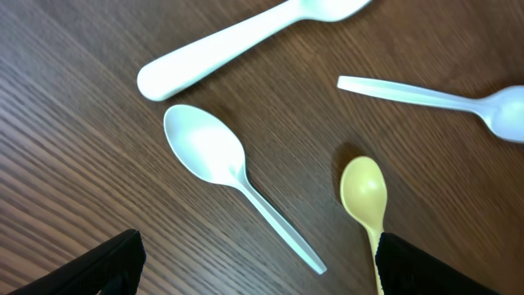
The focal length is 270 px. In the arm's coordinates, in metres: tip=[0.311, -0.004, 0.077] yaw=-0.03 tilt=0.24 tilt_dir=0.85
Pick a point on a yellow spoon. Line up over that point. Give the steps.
Yellow spoon: pixel (363, 184)
Spot straight below the gripper: (240, 168)
Offset right in the picture ~ 0.083 m
Offset up in the picture ~ -0.013 m
Picture right, in the arm's axes = (cos(yaw), sin(yaw)) = (cos(-0.03), sin(-0.03)) = (1.000, -0.030)
Picture up, in the arm's axes = (-sin(yaw), cos(yaw)) = (0.030, 1.000)
Move = offset right * picture right + offset up * picture up = 0.083 * (1.000, -0.030) + (-0.013) * (0.030, 1.000) = (0.083, -0.015) m
Target = tip + move = (0.311, -0.004) + (0.083, -0.015) = (0.394, -0.019) m
Length of the move = sqrt(0.083**2 + (-0.015)**2) = 0.084 m
Already lined up (within 0.02 m)? 0.084 >= 0.02, so no
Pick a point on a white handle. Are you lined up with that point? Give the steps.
White handle: pixel (288, 233)
Spot straight below the gripper: (240, 168)
Offset right in the picture ~ 0.035 m
Offset up in the picture ~ -0.053 m
Picture right, in the arm's axes = (cos(yaw), sin(yaw)) = (cos(-0.03), sin(-0.03)) = (1.000, -0.030)
Picture up, in the arm's axes = (-sin(yaw), cos(yaw)) = (0.030, 1.000)
Move = offset right * picture right + offset up * picture up = 0.035 * (1.000, -0.030) + (-0.053) * (0.030, 1.000) = (0.033, -0.054) m
Target = tip + move = (0.311, -0.004) + (0.033, -0.054) = (0.344, -0.058) m
Length of the move = sqrt(0.033**2 + (-0.054)**2) = 0.063 m
Lined up (within 0.02 m)? 0.063 >= 0.02, so no
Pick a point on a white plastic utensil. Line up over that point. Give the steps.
White plastic utensil: pixel (499, 107)
Spot straight below the gripper: (240, 168)
Offset right in the picture ~ 0.180 m
Offset up in the picture ~ 0.039 m
Picture right, in the arm's axes = (cos(yaw), sin(yaw)) = (cos(-0.03), sin(-0.03)) = (1.000, -0.030)
Picture up, in the arm's axes = (-sin(yaw), cos(yaw)) = (0.030, 1.000)
Move = offset right * picture right + offset up * picture up = 0.180 * (1.000, -0.030) + 0.039 * (0.030, 1.000) = (0.181, 0.034) m
Target = tip + move = (0.311, -0.004) + (0.181, 0.034) = (0.492, 0.030) m
Length of the move = sqrt(0.181**2 + 0.034**2) = 0.184 m
Already lined up (within 0.02 m)? 0.184 >= 0.02, so no
